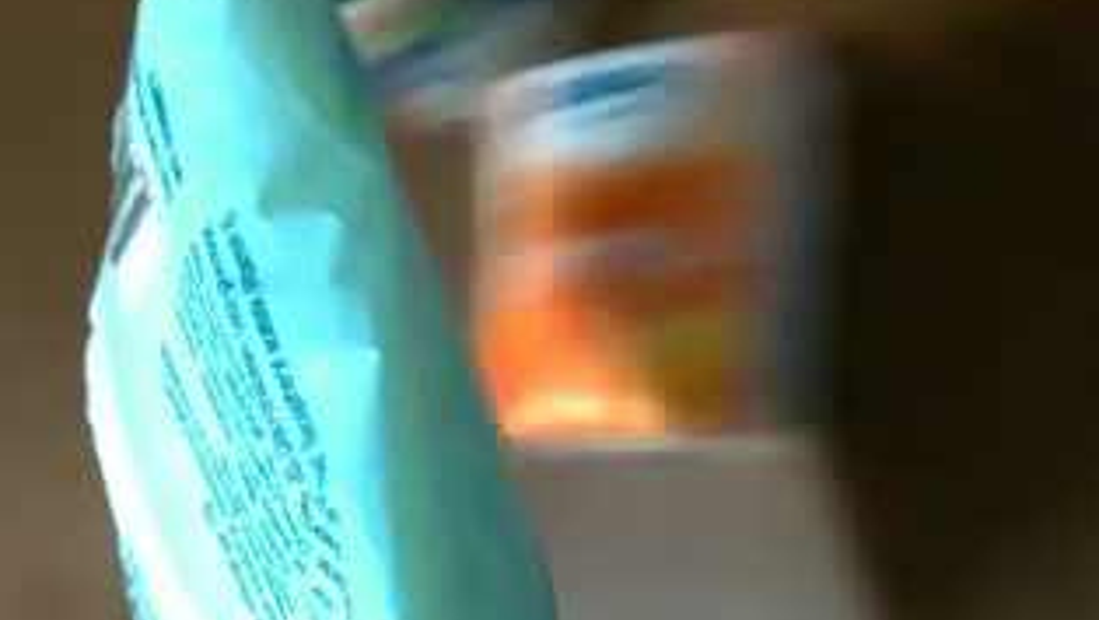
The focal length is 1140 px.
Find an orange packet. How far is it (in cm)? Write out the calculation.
Pixel: (645, 155)
Endpoints: (645, 47), (645, 439)
Size in the image = 439 - 47 = 392 px
Real size ~ 6.8 cm
Distance from the camera = focal length * real size / size in the image = 1140 * 6.8 / 392 = 19.8 cm
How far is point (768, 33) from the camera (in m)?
0.22
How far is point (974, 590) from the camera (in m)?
0.19
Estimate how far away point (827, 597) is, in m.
0.20
